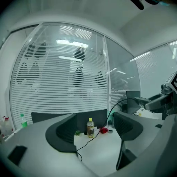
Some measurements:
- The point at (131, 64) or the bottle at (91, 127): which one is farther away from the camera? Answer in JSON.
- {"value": "point at (131, 64)"}
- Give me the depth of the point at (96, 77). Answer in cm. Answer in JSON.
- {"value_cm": 64.6}
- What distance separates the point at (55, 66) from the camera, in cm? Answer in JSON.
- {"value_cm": 50.2}
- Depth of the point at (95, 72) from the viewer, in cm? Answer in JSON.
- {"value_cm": 64.4}
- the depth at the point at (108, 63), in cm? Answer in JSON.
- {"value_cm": 69.3}
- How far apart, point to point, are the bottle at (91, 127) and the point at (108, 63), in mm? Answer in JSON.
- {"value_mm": 822}
